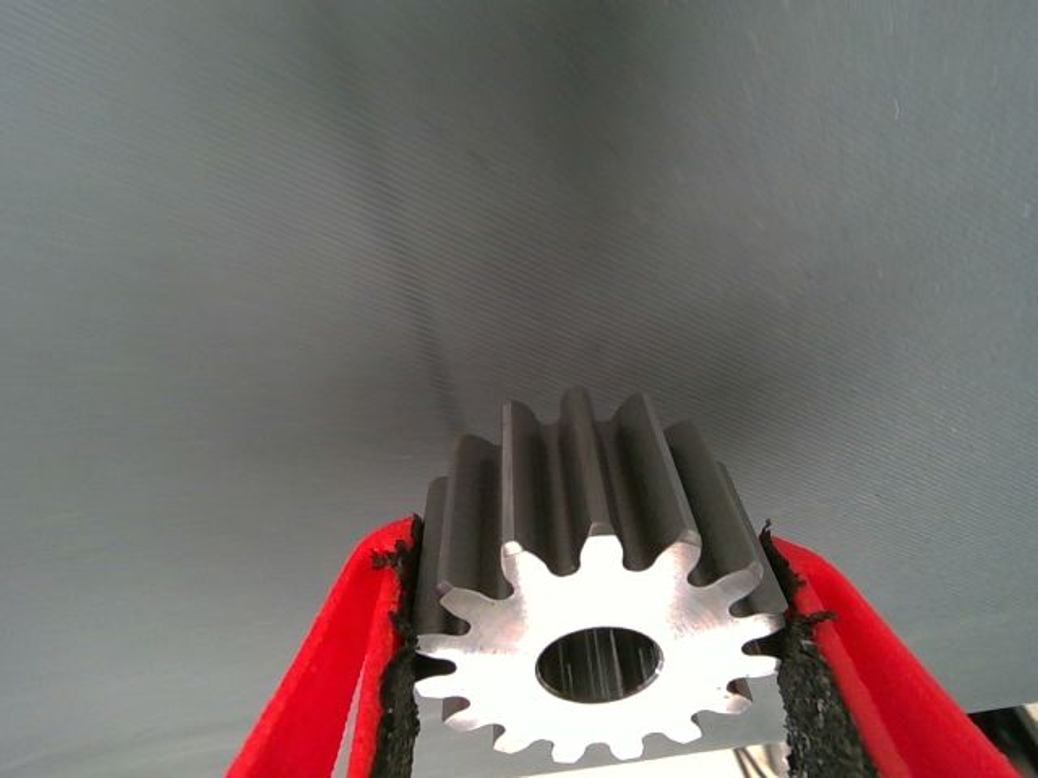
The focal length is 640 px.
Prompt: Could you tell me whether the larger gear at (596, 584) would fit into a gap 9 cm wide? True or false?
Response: true

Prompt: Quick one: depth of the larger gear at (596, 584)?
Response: 7.3 cm

